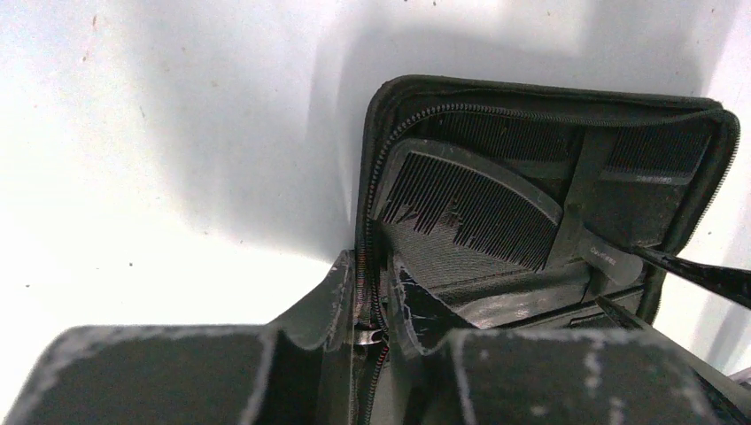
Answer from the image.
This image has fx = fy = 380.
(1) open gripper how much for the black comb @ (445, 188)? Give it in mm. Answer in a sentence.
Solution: Measured across, the black comb @ (445, 188) comes to 38 mm.
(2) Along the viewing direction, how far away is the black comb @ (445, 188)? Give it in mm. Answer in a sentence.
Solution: Relative to the camera, the black comb @ (445, 188) sits at a depth of 150 mm.
